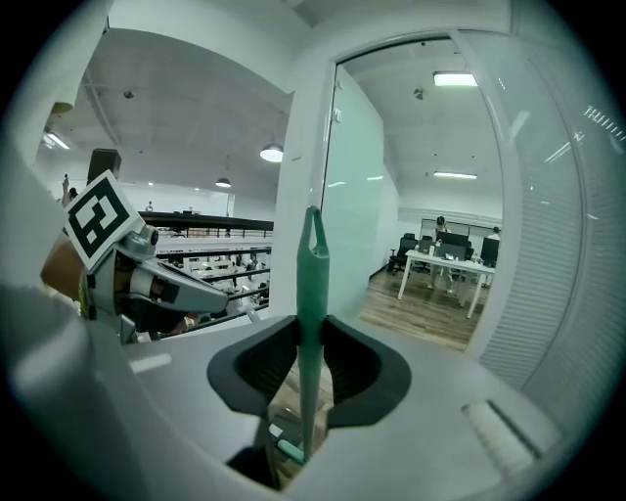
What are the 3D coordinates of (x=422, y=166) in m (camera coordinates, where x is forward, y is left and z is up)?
(3.767, -3.458, 2.488)

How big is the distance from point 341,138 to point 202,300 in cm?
110.7

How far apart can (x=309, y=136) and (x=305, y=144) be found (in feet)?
0.192

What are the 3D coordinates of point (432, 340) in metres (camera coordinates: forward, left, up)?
(1.176, -1.292, -1.030)

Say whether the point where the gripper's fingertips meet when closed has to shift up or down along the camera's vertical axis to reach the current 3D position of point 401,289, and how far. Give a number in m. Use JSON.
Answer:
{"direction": "down", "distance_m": 0.673}

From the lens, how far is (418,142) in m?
2.846

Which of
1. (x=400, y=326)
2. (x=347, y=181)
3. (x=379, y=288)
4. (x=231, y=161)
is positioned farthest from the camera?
(x=231, y=161)

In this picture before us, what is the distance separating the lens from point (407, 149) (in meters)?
3.263

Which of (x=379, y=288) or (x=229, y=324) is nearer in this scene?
(x=229, y=324)

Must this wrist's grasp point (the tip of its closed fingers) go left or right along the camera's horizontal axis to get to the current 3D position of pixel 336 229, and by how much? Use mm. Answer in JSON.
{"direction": "right", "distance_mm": 162}

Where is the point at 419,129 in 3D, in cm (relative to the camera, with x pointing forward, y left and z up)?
(240.5, -239.2, 261.2)

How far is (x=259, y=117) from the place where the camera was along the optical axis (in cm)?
265.8

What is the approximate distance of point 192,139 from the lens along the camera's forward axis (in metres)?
3.060

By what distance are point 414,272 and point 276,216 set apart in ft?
15.470

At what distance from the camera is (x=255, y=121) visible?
9.116 feet

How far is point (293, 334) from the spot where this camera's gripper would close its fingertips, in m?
0.017

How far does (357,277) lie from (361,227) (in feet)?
1.542

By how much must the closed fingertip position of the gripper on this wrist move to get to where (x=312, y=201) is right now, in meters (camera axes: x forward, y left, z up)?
(0.726, -0.002, 0.306)

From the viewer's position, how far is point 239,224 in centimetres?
96.0

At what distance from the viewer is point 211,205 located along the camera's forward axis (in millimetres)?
4866

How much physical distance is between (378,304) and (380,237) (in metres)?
2.096

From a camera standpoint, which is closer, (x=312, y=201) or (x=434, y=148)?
(x=312, y=201)

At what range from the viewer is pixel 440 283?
290.6 cm

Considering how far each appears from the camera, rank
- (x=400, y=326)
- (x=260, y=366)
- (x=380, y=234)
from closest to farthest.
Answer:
(x=260, y=366), (x=400, y=326), (x=380, y=234)

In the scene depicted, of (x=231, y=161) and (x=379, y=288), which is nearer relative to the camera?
(x=379, y=288)

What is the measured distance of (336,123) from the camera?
0.798 meters

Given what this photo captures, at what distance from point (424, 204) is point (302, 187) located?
4.945 meters
